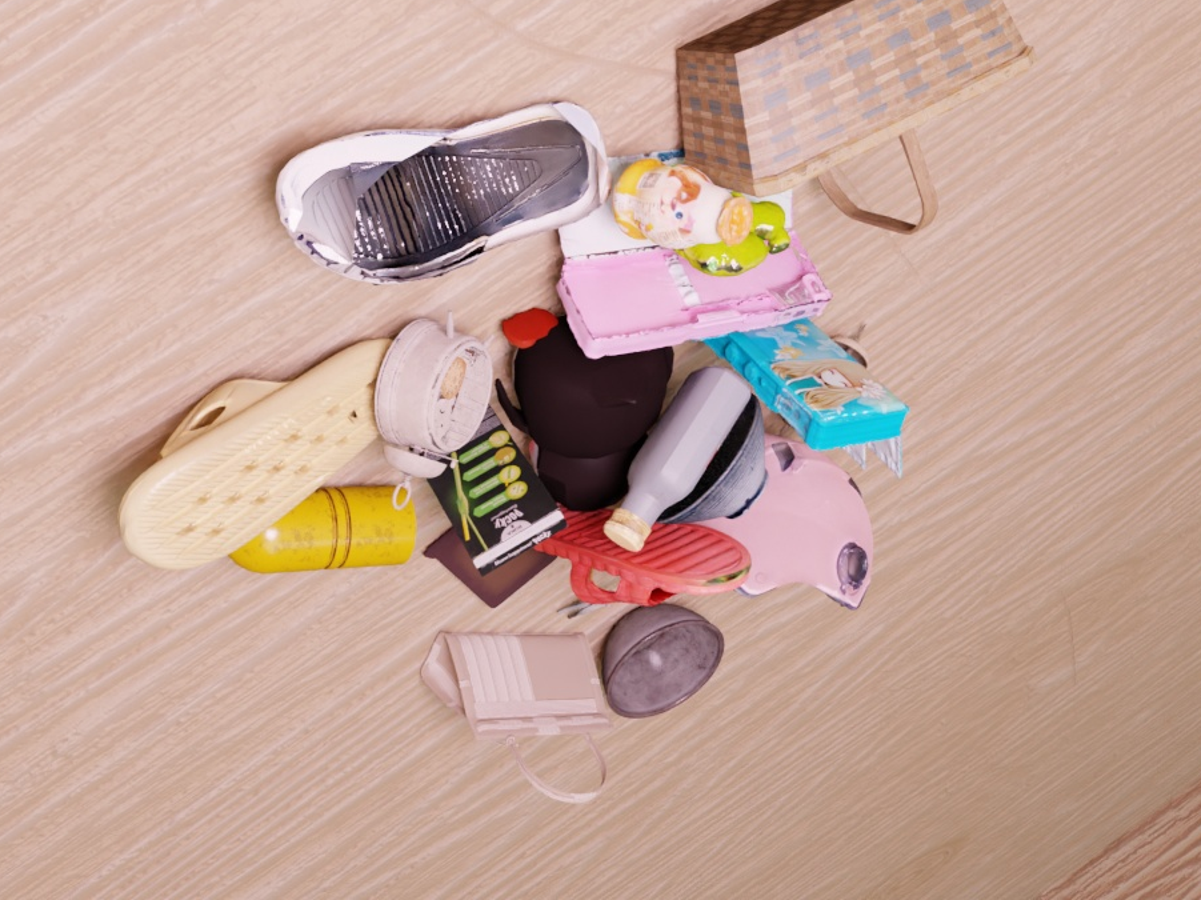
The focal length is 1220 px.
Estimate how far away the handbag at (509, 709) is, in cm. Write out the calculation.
Opposite edges: (423, 682), (600, 682)
Physical size ≈ 17.6 cm
Size in the image = 600 - 423 = 177 px
Depth = focal length × physical size / size in the image = 1220 × 17.6 / 177 = 121.3 cm
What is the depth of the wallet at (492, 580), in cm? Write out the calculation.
Opposite edges: (450, 527), (523, 585)
Physical size ≈ 9.0 cm
Size in the image = √((523 - 450)² + (585 - 527)²) = 93 px
Depth = focal length × physical size / size in the image = 1220 × 9.0 / 93 = 118.1 cm
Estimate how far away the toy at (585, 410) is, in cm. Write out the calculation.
Opposite edges: (565, 319), (565, 507)
Physical size ≈ 16.1 cm
Size in the image = 507 - 319 = 188 px
Depth = focal length × physical size / size in the image = 1220 × 16.1 / 188 = 104.5 cm
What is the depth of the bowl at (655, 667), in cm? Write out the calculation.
Opposite edges: (601, 654), (723, 654)
Physical size ≈ 13.5 cm
Size in the image = 723 - 601 = 122 px
Depth = focal length × physical size / size in the image = 1220 × 13.5 / 122 = 135.0 cm
